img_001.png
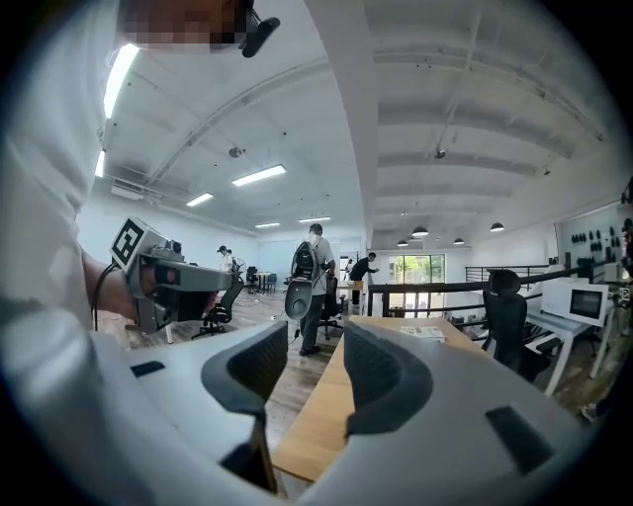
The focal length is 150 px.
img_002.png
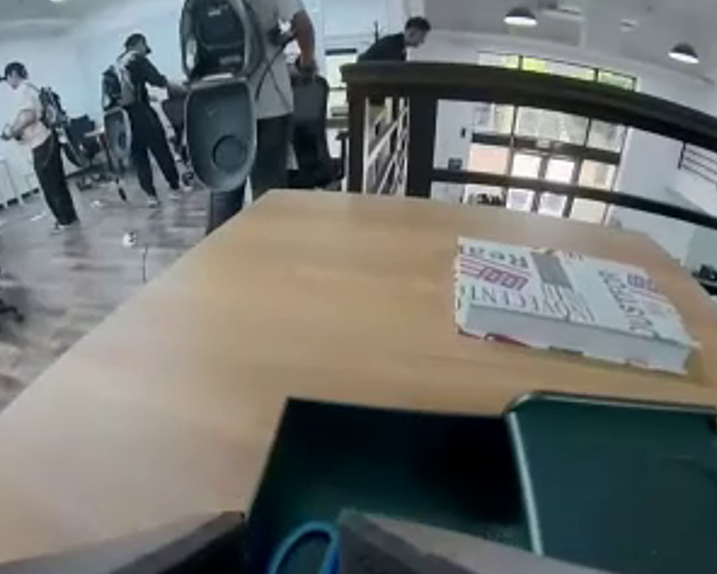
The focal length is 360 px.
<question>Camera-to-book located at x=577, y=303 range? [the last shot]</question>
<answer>Roughly 0.35 m</answer>
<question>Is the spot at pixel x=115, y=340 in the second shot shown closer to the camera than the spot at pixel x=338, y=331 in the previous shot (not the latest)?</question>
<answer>Yes</answer>
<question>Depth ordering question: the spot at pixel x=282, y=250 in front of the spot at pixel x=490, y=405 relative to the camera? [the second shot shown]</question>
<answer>No</answer>
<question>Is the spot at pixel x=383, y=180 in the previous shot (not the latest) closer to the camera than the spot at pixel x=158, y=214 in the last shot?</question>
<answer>No</answer>
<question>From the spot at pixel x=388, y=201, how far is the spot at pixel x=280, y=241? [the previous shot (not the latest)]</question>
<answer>Roughly 4.57 m</answer>
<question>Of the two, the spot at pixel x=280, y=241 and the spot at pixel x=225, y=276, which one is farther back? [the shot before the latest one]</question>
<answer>The spot at pixel x=280, y=241</answer>
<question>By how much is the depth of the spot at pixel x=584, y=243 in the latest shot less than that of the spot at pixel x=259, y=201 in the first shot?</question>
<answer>4.60 m</answer>
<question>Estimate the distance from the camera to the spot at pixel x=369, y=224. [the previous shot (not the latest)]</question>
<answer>Roughly 3.31 m</answer>
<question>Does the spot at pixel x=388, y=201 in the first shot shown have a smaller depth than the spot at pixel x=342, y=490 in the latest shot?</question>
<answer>No</answer>
